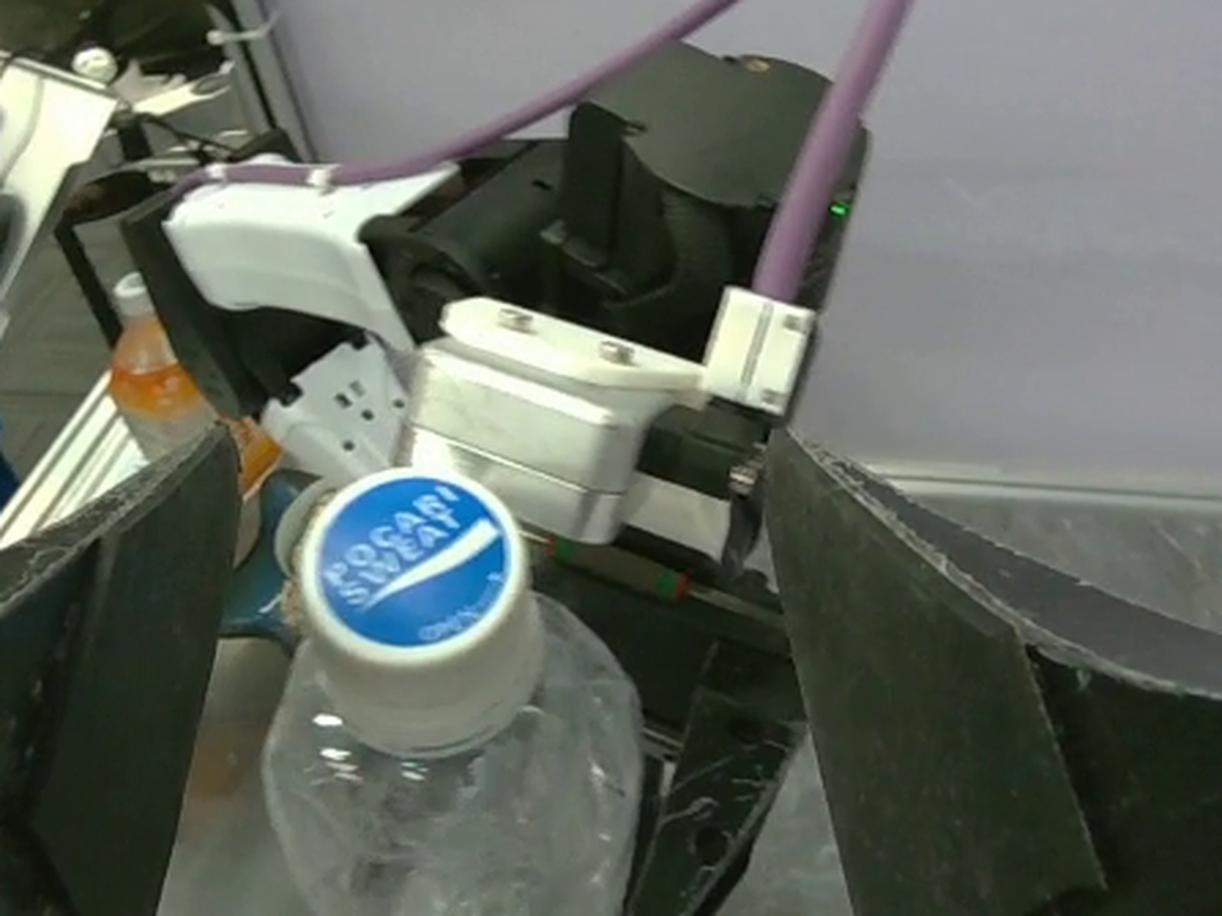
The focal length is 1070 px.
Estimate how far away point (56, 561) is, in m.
0.097
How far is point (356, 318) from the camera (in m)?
0.403
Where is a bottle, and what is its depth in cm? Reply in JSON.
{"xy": [452, 766], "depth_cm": 14.8}
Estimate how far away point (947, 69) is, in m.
0.619
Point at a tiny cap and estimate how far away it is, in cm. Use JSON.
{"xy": [422, 622], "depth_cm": 12.9}
